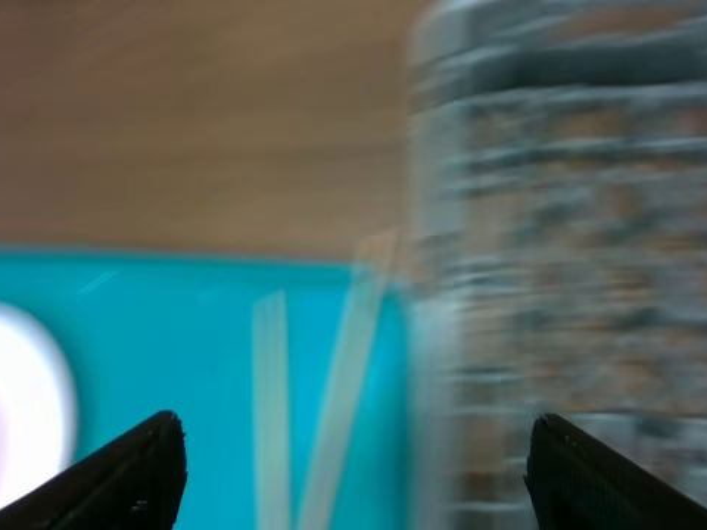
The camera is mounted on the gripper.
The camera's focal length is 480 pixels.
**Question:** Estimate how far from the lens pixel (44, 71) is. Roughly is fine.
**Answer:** 42 centimetres

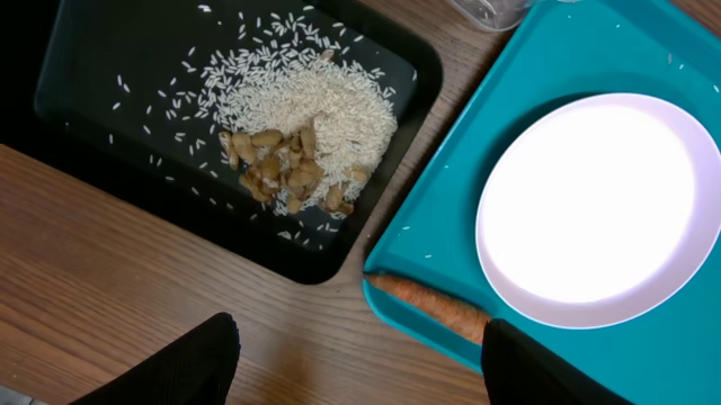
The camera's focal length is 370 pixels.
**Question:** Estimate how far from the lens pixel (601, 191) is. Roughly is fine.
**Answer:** 28 centimetres

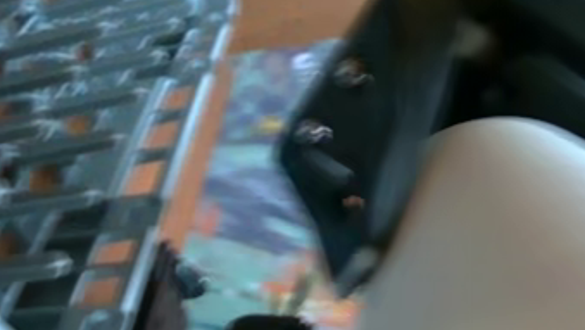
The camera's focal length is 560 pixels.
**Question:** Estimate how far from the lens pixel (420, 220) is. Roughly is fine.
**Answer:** 10 centimetres

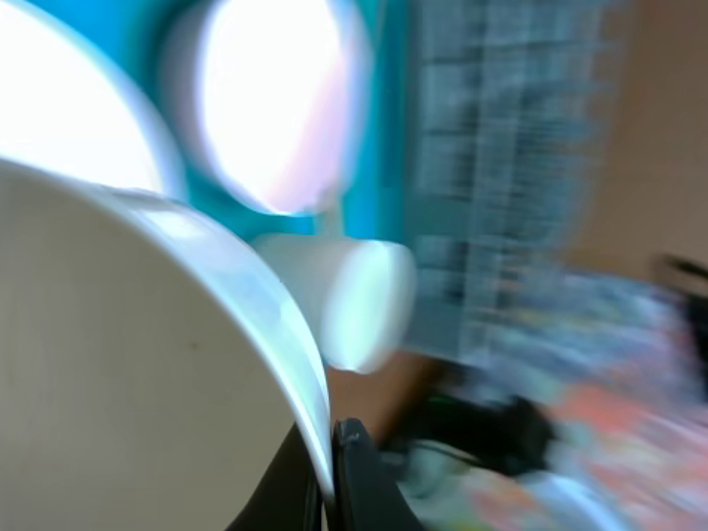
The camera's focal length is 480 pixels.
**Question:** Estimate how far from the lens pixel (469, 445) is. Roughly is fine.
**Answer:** 56 centimetres

